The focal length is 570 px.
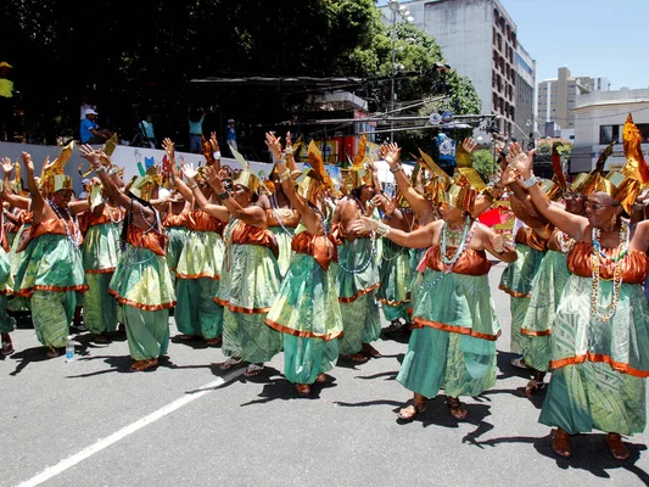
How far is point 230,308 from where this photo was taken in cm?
574

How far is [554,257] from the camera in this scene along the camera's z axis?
5310 mm

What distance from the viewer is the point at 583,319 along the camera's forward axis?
12.6 ft

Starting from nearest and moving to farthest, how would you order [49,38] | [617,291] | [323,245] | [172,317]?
[617,291] → [323,245] → [172,317] → [49,38]

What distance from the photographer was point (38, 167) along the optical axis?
1074 cm

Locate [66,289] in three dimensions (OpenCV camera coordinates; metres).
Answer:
(-2.80, 0.50, 6.23)

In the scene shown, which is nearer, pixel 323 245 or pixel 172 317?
pixel 323 245

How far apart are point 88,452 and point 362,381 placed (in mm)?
2540

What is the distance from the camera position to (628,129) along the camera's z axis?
13.2 feet

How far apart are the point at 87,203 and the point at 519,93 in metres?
78.5

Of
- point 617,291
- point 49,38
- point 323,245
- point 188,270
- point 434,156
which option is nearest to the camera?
point 617,291

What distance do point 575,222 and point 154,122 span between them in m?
17.1

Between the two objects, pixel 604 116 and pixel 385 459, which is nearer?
pixel 385 459

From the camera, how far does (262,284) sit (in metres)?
5.71

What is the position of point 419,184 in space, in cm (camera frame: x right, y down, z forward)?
(99, -62, 594)

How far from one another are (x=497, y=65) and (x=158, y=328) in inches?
2491

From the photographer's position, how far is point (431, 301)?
442 centimetres

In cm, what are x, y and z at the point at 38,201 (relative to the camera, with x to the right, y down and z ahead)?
(-306, -45, 616)

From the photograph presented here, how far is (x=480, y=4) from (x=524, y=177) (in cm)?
6085

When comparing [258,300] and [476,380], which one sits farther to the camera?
[258,300]

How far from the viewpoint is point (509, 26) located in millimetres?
65150

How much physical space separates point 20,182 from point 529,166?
691 centimetres

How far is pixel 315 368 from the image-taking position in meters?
5.10
